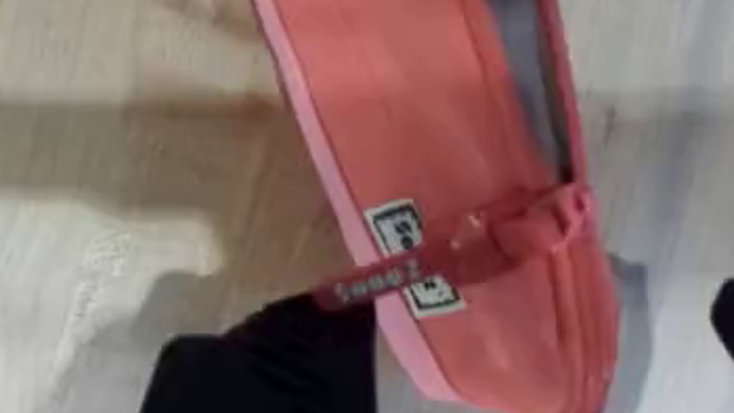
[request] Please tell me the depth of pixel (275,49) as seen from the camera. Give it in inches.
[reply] 9.4
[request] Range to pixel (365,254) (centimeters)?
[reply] 23.7
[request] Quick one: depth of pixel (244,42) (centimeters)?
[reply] 25.6
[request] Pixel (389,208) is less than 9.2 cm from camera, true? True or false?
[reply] false
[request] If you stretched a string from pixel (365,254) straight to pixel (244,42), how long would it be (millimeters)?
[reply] 82
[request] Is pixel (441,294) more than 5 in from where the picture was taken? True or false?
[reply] true
